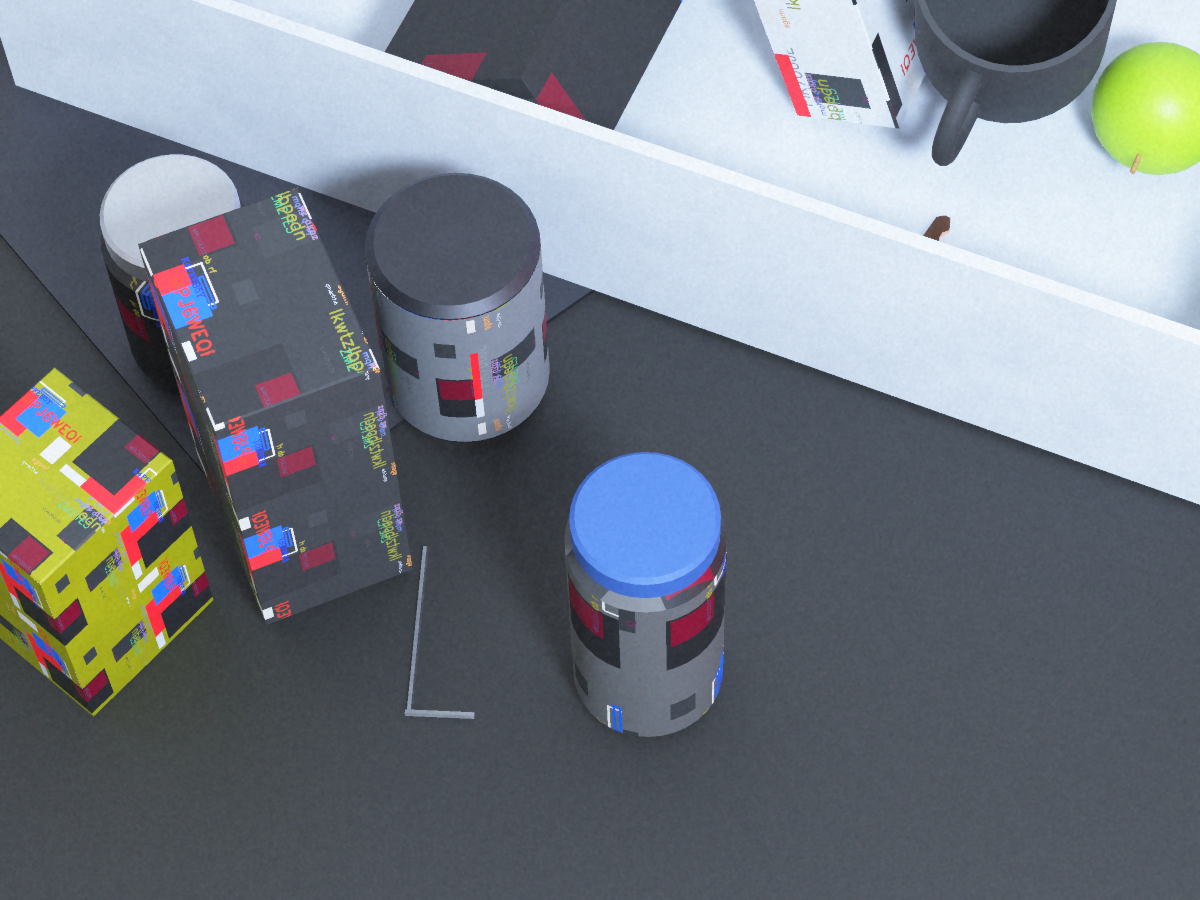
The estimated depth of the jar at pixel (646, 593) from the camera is 1.1 m.
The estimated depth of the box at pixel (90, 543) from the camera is 1.2 m.
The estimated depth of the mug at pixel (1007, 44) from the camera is 1.4 m.
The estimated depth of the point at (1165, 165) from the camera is 1.4 m.
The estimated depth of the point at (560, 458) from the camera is 1.3 m.
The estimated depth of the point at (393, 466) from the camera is 1.2 m.
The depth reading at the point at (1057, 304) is 1.2 m.
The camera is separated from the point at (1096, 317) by 1.2 m.
